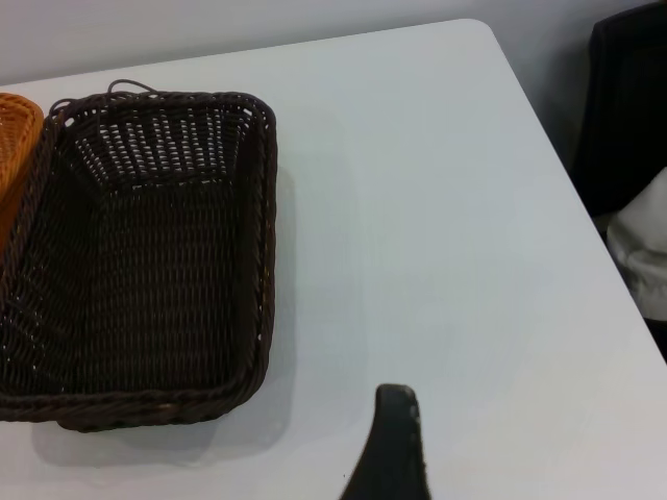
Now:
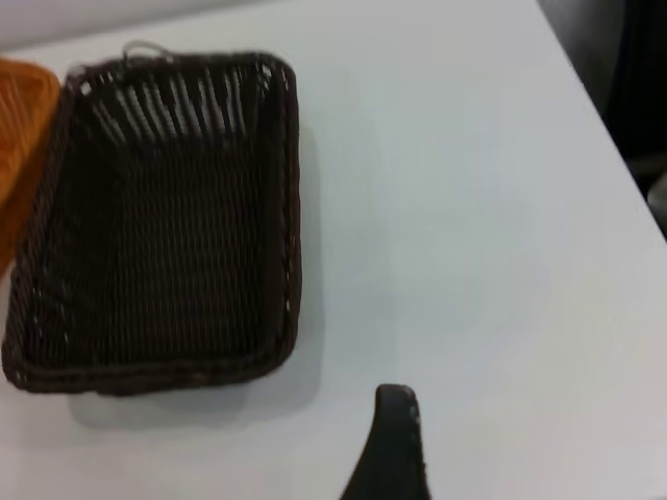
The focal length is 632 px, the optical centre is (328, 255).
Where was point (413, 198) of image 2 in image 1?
[387, 240]
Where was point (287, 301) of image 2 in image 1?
[259, 333]
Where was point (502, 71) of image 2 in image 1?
[475, 123]
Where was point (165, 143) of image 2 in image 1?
[144, 177]
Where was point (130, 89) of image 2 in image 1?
[113, 123]
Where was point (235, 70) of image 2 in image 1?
[216, 110]
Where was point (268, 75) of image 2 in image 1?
[249, 116]
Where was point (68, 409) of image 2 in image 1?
[31, 444]
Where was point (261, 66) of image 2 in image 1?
[242, 107]
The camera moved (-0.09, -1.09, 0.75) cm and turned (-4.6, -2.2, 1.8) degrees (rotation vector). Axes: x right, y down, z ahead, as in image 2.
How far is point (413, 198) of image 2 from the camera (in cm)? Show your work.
Match in image 1: (387, 240)
Lens distortion: small
Corrected for the turn = (387, 240) rotated by (4.6, 2.2, -1.8) degrees = (411, 187)
Shift in y = 187 − 198 = -11 px
Pixels from centre = 187 − 255 = -68 px
Depth = (focal length × move down − pixels from centre × move ahead) / shift = (632 × (-1.09) − (-68) × 0.75) / (-11) = (-688.88 − (-51)) / (-11) = -637.88 / (-11) = 58.0 cm
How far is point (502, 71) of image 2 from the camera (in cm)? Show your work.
Match in image 1: (475, 123)
Lens distortion: small
Corrected for the turn = (475, 123) rotated by (4.6, 2.2, -1.8) degrees = (499, 62)
Shift in y = 62 − 71 = -9 px, too small to triangulate
Depth by eye ≈ 63.8 cm
